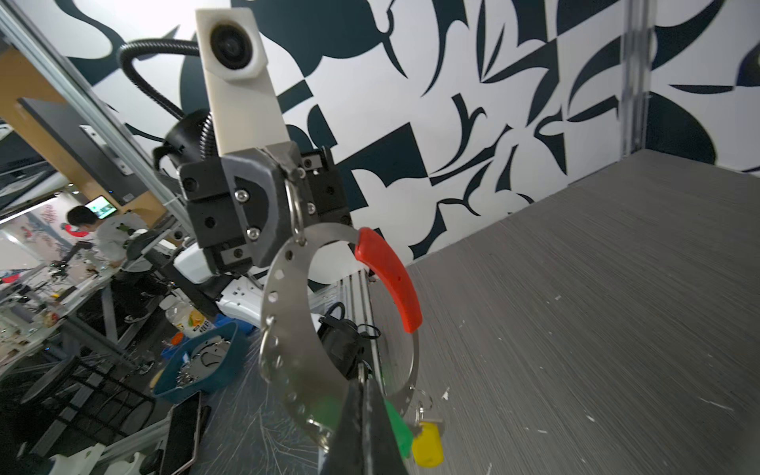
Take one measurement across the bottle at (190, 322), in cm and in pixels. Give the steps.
Real size: about 11.4 cm
Edge pixels: (172, 305), (202, 333)
Apparent size = sqrt((202 - 172)^2 + (333 - 305)^2) = 41 px
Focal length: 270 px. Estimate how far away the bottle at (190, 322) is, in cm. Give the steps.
Depth = focal length * real size / apparent size = 270 * 11.4 / 41 = 75.1 cm
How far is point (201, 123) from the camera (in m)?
0.23
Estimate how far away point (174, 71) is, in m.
0.51
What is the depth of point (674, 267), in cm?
40.3
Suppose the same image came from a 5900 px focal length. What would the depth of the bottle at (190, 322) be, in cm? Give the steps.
Depth = focal length * real size / apparent size = 5900 * 11.4 / 41 = 1640.5 cm
